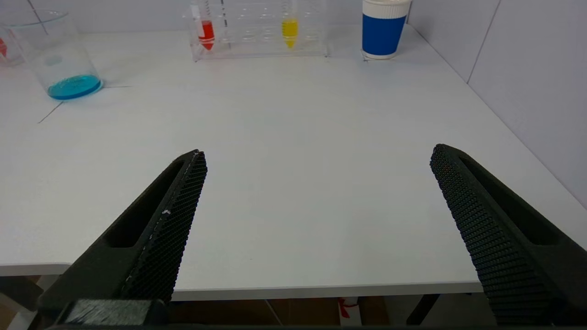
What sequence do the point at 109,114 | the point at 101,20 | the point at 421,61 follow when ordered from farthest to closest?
the point at 101,20 > the point at 421,61 > the point at 109,114

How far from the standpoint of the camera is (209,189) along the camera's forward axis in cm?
29.0

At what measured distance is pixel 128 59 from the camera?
0.533m

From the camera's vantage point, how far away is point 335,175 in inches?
11.79

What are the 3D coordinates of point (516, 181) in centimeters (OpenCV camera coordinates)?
(21.5, 1.2, 28.8)

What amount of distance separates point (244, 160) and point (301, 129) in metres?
0.082

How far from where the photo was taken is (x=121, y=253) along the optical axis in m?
0.074

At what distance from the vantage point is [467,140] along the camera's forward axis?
13.23 inches

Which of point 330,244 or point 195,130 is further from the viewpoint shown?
point 195,130

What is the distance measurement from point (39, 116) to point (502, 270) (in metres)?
0.520

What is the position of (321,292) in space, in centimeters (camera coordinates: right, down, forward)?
(1.9, 9.1, 22.0)

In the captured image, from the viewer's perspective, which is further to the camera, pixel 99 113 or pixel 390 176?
pixel 99 113

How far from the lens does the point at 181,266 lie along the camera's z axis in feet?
0.755

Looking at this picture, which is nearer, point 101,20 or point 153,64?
point 153,64

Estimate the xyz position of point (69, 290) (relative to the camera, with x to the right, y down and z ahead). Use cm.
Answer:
(-5.0, 2.7, 6.5)

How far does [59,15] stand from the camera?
0.391 metres

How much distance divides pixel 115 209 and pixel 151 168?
0.184 feet

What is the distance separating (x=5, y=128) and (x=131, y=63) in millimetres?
211

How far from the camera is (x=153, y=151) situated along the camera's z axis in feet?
1.099

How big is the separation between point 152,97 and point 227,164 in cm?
19.9

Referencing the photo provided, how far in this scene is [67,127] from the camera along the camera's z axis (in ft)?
1.232

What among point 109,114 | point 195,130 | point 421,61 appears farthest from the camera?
point 421,61

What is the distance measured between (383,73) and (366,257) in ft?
1.082
